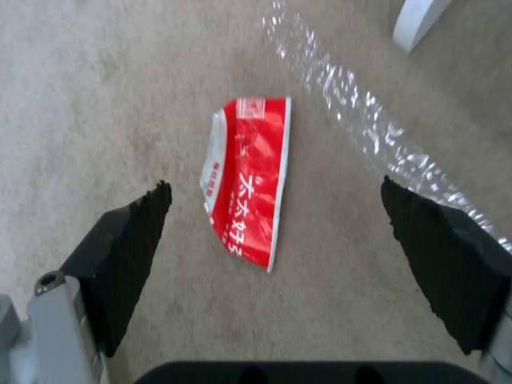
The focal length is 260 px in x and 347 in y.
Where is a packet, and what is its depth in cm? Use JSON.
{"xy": [248, 178], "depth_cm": 31.8}
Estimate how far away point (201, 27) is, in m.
0.400
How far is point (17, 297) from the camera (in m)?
0.485
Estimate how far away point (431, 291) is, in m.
0.093
